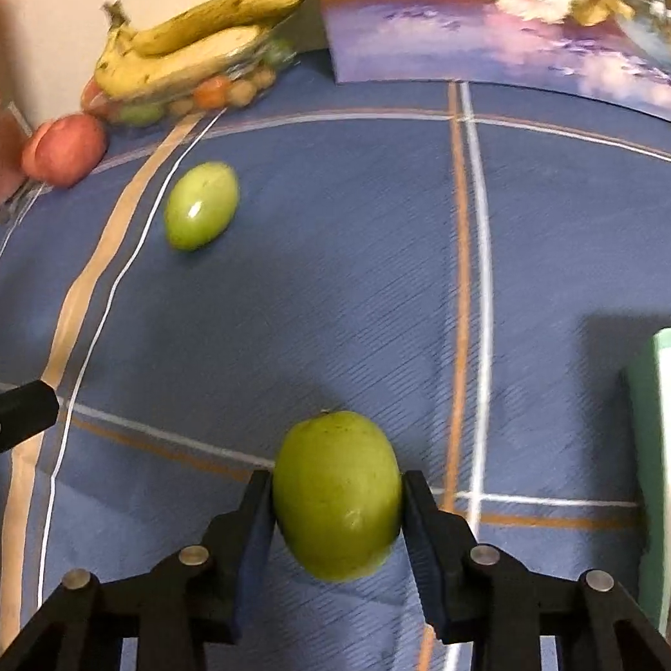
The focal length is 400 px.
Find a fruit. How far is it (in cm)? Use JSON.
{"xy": [337, 476], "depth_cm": 9.8}
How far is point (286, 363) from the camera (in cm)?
16.1
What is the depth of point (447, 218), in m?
0.172
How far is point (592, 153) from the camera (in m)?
0.174
